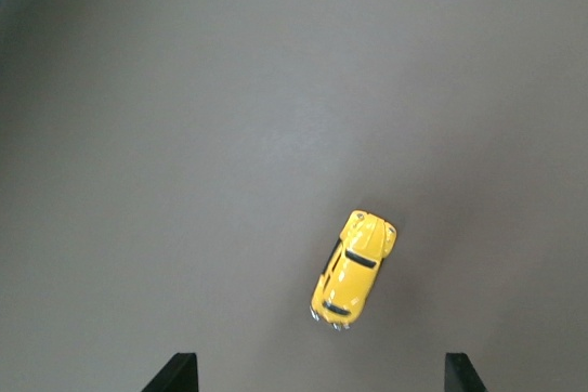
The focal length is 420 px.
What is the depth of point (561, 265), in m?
0.40
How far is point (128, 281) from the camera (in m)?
0.39
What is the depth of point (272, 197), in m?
0.39
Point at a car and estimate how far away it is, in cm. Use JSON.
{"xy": [365, 240], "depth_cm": 36.7}
